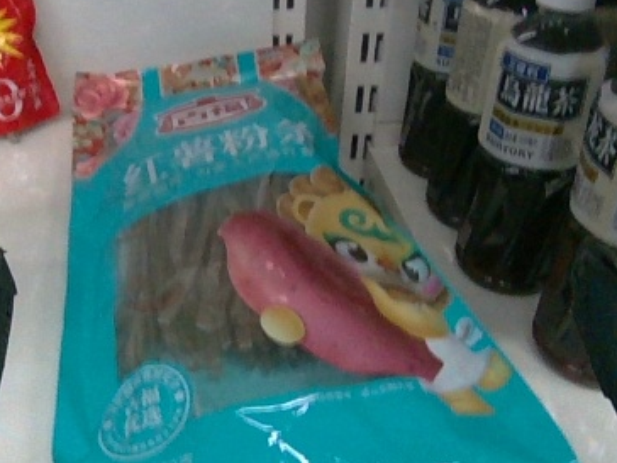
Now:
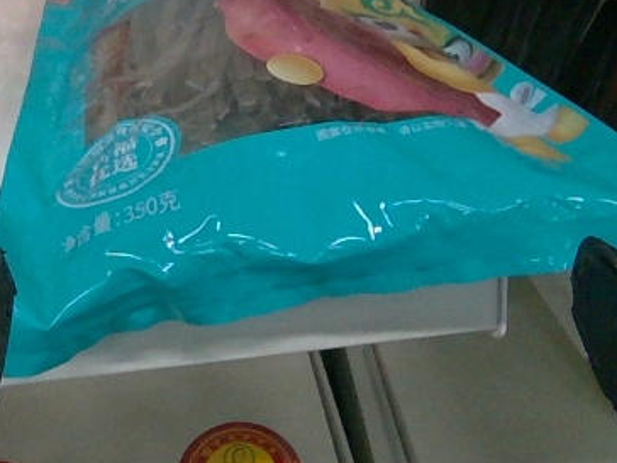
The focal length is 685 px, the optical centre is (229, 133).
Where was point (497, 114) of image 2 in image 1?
[440, 364]
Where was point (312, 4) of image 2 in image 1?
[298, 232]
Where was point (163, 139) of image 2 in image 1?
[180, 393]
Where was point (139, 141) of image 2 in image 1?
[162, 392]
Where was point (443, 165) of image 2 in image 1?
[393, 430]
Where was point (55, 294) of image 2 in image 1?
out of view
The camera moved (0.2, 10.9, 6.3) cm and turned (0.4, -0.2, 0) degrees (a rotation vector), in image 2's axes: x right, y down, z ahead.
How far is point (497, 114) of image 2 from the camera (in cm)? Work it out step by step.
In image 1: (440, 364)
Lens distortion: small
With the camera's turn undone = (440, 364) rotated by (-0.4, 0.2, 0) degrees = (443, 370)
Disparity in y = 370 - 114 = 256 px
Pixels from centre = 370 - 133 = 237 px
Depth = (focal length * move down - pixels from centre * move ahead) / disparity = (685 * 10.9 - 237 * 6.3) / 256 = (7466.5 - 1493.1) / 256 = 5973.4 / 256 = 23.3 cm
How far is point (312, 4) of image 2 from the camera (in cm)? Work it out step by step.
In image 1: (298, 232)
Lens distortion: small
With the camera's turn undone = (298, 232) rotated by (-0.4, 0.2, 0) degrees = (300, 237)
Disparity in y = 237 - 4 = 233 px
Pixels from centre = 237 - 133 = 104 px
Depth = (focal length * move down - pixels from centre * move ahead) / disparity = (685 * 10.9 - 104 * 6.3) / 233 = (7466.5 - 655.2) / 233 = 6811.3 / 233 = 29.2 cm
